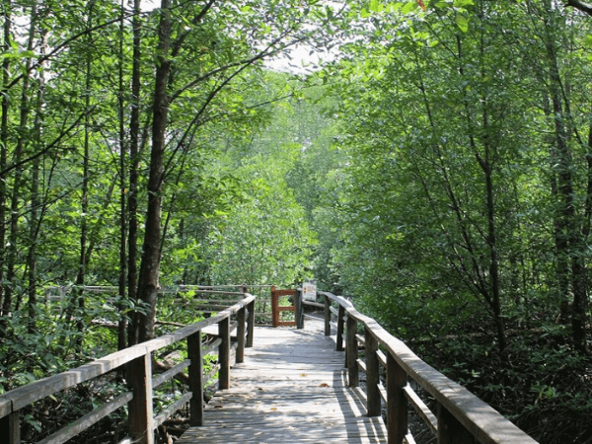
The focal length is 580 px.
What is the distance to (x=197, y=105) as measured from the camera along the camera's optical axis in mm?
6230

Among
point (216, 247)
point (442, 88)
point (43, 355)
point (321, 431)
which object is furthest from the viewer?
point (216, 247)

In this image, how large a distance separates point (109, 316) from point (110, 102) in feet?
7.22

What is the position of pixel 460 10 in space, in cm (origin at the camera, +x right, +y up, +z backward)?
(158, 203, -553)

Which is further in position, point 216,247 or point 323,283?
point 323,283

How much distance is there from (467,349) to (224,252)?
14360mm

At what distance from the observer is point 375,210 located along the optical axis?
26.3ft

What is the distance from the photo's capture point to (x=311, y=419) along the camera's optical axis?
5.54m

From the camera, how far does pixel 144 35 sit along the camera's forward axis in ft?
19.9

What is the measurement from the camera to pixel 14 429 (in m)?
2.21

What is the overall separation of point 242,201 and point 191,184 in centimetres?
69

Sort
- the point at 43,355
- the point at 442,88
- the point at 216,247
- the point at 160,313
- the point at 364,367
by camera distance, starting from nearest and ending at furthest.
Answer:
the point at 43,355
the point at 364,367
the point at 442,88
the point at 160,313
the point at 216,247

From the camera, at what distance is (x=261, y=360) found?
30.5 feet

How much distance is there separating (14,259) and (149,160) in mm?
2121

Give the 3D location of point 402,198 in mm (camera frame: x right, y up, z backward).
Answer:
(1468, 321, -7973)

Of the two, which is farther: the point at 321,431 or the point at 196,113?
the point at 196,113

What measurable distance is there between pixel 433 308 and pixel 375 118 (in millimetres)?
2763

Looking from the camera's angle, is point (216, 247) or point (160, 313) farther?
point (216, 247)

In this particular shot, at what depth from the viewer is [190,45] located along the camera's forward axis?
5828 millimetres

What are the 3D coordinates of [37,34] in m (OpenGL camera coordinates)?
(-2.61, 1.90, -5.83)

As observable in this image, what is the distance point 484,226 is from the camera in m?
7.93

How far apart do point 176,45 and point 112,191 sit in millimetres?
2401

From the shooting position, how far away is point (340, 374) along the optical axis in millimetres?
8164
